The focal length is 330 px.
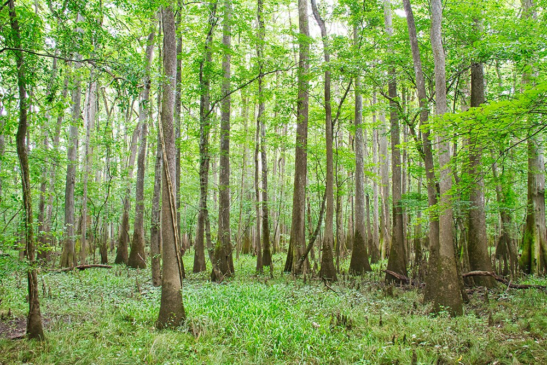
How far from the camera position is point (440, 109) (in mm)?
6949

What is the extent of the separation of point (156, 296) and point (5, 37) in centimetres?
572

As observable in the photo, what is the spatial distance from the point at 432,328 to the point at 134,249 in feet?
37.3

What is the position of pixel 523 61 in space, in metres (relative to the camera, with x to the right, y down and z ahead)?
(5.90, -2.86, 7.73)

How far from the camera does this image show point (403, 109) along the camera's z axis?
10.1 metres

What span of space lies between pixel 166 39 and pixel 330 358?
6201 millimetres

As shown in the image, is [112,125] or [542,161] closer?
[542,161]

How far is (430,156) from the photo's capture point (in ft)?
24.7

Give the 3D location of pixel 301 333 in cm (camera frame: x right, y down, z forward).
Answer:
(46, 247, 537)

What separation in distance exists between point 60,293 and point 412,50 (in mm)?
10366

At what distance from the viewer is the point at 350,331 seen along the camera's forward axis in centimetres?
561

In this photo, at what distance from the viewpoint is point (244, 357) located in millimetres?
4758

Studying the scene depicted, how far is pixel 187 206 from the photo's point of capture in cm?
2209

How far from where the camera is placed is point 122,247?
14.6 meters

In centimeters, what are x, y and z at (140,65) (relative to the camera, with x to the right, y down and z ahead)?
(-204, -180, 503)

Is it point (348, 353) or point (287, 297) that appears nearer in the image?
point (348, 353)

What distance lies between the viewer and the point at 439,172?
23.7 ft

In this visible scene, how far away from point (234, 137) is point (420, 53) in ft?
20.4

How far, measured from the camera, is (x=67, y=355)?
4535 millimetres

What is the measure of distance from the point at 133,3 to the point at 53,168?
30.8ft

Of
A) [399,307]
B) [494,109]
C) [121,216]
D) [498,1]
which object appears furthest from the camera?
[121,216]

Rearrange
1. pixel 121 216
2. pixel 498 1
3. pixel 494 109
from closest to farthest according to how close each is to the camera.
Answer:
1. pixel 494 109
2. pixel 498 1
3. pixel 121 216

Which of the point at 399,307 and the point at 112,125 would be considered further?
the point at 112,125
